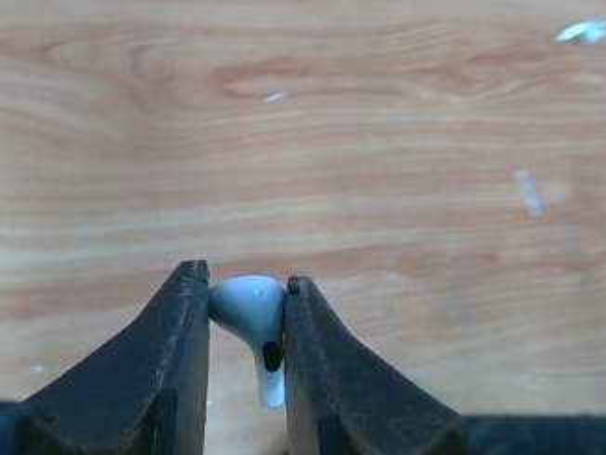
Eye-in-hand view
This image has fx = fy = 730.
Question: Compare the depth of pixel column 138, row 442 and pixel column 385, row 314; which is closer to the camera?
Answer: Pixel column 138, row 442.

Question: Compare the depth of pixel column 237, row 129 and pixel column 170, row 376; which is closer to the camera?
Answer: Pixel column 170, row 376.

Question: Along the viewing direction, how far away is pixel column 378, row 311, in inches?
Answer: Roughly 14.2 in.

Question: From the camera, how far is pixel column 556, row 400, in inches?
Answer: Roughly 15.6 in.

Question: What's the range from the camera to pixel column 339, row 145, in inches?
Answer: Roughly 14.5 in.

